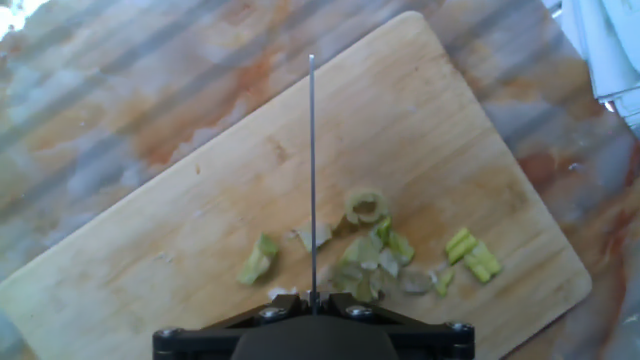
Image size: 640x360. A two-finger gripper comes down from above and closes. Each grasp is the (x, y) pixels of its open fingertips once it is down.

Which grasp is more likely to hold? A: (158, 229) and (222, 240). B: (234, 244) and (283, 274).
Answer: B

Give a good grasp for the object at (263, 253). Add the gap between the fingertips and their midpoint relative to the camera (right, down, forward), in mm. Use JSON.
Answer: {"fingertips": [[233, 247], [283, 273]], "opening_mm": 37, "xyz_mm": [-42, 55, 295]}

